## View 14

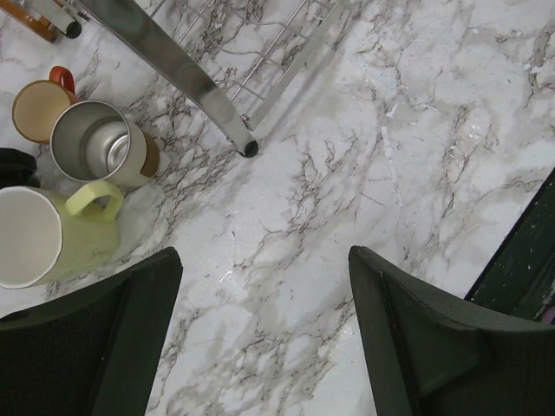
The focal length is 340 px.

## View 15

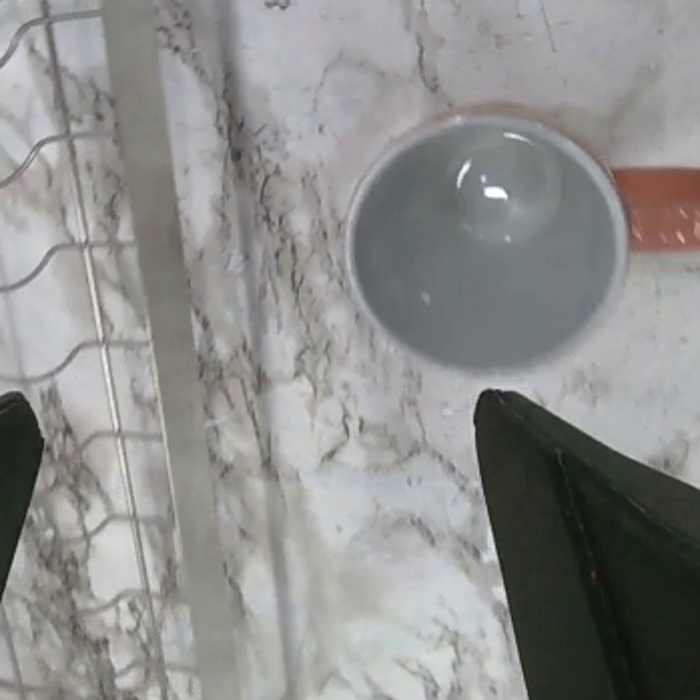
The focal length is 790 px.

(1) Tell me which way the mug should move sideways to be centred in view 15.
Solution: Left
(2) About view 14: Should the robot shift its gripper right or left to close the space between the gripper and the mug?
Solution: Left
